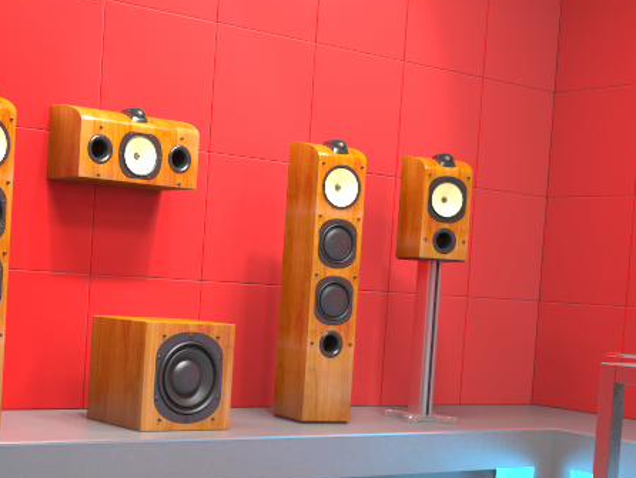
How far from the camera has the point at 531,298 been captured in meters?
6.18

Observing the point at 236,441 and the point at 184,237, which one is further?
the point at 184,237

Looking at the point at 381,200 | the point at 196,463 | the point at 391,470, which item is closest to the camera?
the point at 196,463

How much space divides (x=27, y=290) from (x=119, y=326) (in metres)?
0.47

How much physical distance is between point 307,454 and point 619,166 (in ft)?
7.95

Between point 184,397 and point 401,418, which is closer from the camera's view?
point 184,397

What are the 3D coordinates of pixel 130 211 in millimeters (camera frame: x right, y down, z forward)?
(-702, -102, 4717)

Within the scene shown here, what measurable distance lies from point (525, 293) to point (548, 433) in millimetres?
1208

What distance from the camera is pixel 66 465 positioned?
12.0 ft

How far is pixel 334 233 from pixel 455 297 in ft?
4.40

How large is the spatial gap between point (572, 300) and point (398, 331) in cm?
96

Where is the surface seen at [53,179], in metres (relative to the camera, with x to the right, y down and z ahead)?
(-0.95, -0.22, 4.50)

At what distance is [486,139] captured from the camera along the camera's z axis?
596 centimetres

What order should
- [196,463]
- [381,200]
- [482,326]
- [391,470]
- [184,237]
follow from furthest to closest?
[482,326] → [381,200] → [184,237] → [391,470] → [196,463]

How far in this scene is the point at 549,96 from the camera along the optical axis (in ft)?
20.4

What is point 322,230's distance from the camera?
15.3 ft

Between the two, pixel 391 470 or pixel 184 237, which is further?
pixel 184 237

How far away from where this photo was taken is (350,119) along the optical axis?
5416 millimetres

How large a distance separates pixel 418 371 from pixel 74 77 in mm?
1761

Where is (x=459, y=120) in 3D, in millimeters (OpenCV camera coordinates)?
(633, -527, 5840)

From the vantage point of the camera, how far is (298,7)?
5229 mm

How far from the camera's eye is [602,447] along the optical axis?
68.6 inches

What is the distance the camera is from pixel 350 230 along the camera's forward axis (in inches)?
185
